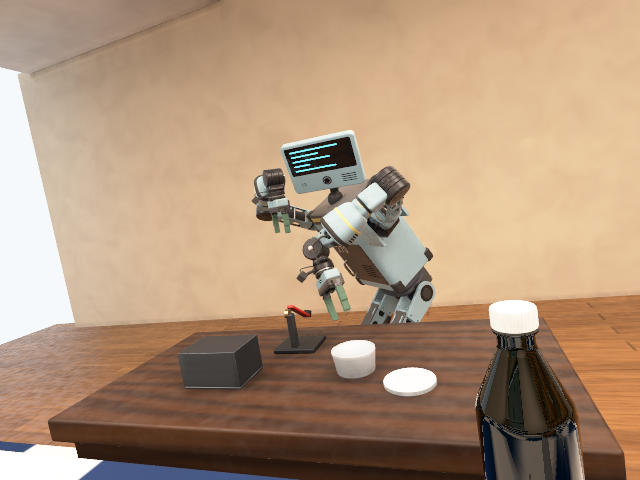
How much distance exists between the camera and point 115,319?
17.336 ft

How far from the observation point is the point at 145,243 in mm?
4930

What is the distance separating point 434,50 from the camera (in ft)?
11.631

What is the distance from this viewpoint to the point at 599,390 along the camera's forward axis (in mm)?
2066

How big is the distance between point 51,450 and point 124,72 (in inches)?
172.67

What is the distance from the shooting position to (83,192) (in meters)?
5.137

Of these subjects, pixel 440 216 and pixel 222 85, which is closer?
pixel 440 216

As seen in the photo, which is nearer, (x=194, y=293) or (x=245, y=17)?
(x=245, y=17)

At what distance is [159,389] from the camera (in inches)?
41.58

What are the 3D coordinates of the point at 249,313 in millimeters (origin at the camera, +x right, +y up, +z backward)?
(-812, -846, -4587)

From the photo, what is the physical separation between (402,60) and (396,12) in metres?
0.421

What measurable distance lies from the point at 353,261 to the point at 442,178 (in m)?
2.192

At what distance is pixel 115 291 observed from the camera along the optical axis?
5.210 metres

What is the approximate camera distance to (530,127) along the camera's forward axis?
133.50 inches

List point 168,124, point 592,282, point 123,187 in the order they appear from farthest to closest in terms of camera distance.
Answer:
1. point 123,187
2. point 168,124
3. point 592,282

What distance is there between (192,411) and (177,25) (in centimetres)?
456.3

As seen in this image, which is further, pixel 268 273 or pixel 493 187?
pixel 268 273

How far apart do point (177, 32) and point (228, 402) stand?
14.881 ft

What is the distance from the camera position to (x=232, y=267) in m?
4.570

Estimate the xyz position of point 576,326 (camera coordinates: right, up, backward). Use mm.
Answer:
(1863, -628, -2895)

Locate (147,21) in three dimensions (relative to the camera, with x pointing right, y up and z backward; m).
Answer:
(-1.869, 2.367, -4.317)

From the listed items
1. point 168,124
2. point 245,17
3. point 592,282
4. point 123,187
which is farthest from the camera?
point 123,187

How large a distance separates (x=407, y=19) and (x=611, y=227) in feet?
8.213
